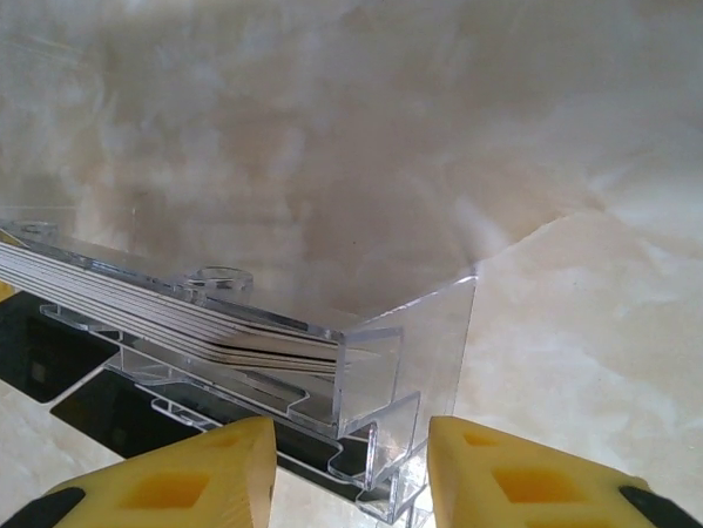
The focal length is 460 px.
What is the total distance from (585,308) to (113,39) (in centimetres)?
27.7

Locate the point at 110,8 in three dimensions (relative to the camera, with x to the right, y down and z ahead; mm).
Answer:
(-136, -144, 257)

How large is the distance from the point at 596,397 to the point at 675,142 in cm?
8.5

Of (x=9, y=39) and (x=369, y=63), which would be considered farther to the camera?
(x=9, y=39)

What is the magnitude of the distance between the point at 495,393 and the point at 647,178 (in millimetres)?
89

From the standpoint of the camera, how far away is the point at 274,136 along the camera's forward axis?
0.21 meters

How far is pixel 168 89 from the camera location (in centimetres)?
24.1

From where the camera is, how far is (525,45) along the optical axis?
0.16 meters

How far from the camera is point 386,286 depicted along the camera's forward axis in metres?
0.19

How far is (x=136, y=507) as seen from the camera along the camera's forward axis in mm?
65

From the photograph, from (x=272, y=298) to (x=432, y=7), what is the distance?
13.9cm

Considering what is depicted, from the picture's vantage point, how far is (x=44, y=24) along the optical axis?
0.951 feet

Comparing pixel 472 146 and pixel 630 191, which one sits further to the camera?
pixel 472 146

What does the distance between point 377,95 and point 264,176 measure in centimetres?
6.5

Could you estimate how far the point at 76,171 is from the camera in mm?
288

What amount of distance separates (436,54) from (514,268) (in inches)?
3.32

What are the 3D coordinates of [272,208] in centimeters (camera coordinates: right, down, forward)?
(-3.7, -2.6, 21.5)

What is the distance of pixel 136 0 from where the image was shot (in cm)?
24.7

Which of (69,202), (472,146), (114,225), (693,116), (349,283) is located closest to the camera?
(693,116)

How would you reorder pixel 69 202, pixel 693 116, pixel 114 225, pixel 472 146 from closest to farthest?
pixel 693 116 → pixel 472 146 → pixel 114 225 → pixel 69 202

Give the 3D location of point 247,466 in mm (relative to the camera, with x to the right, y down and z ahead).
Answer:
(-17, 32, 73)

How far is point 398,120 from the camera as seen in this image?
181 mm

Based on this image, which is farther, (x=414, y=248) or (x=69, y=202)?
(x=69, y=202)
